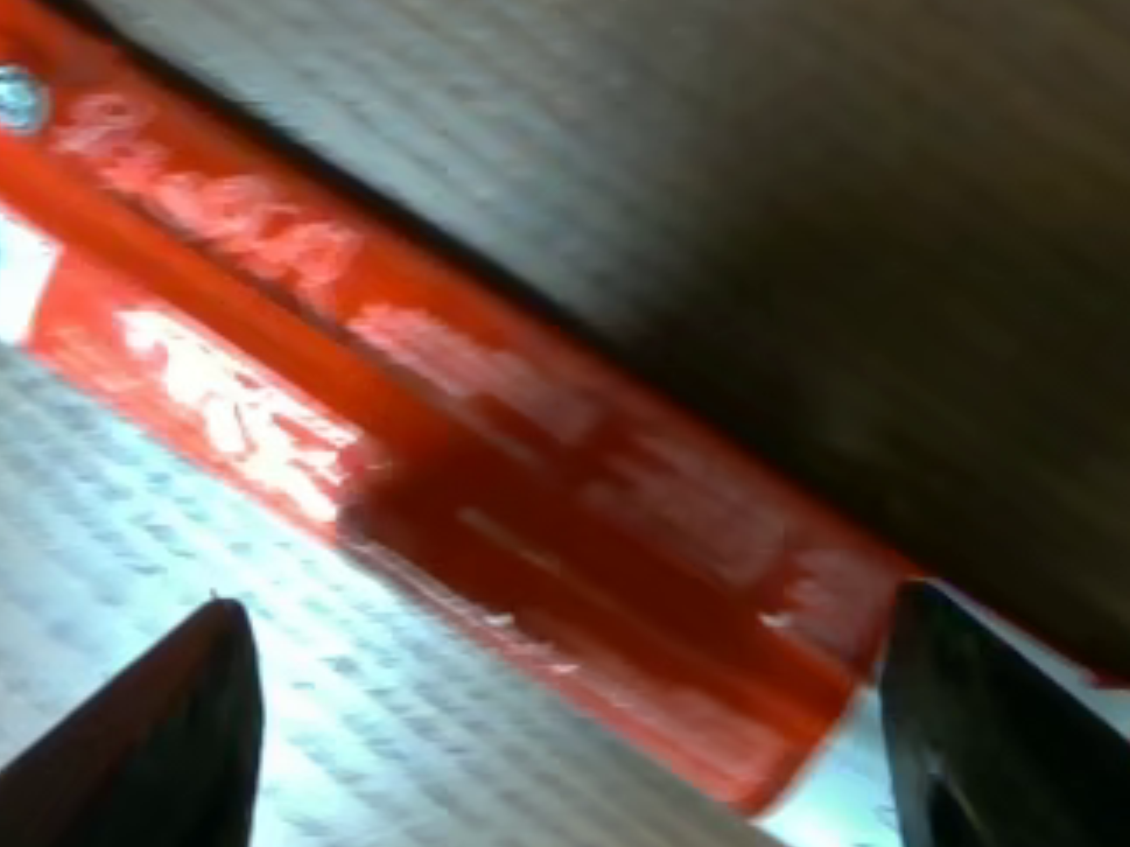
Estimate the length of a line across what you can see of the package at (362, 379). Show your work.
Physical span ~ 3.0 cm
Edge pixels: (277, 513), (444, 254)
Span in pixels = sqrt((444 - 277)**2 + (513 - 254)**2) = 308 px
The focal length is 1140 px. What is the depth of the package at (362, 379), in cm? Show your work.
Depth = focal length * physical span / span in pixels = 1140 * 3.0 / 308 = 11.1 cm
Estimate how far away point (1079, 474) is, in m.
0.105
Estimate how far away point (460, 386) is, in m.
0.106
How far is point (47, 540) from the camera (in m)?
0.125
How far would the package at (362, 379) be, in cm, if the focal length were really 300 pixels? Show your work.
Depth = focal length * physical span / span in pixels = 300 * 3.0 / 308 = 2.9 cm
